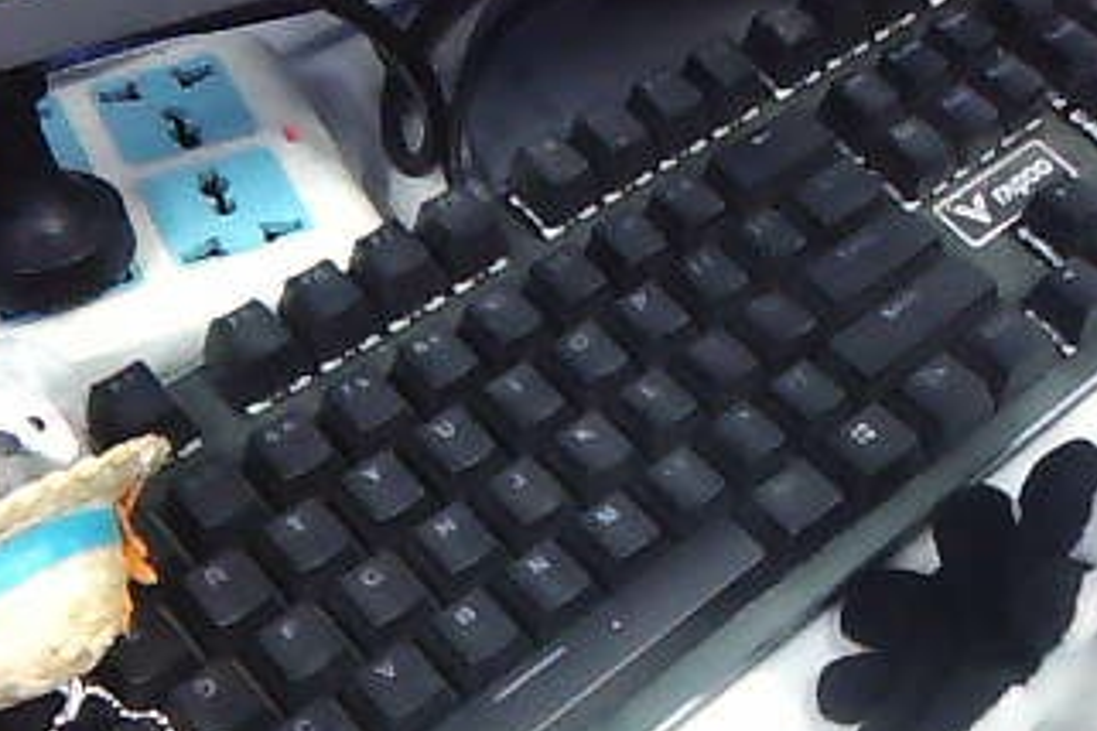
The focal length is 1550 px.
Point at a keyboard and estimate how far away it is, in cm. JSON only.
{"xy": [527, 469], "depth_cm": 33.6}
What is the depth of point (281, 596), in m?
0.32
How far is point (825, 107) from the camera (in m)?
0.40
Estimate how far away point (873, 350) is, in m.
0.36
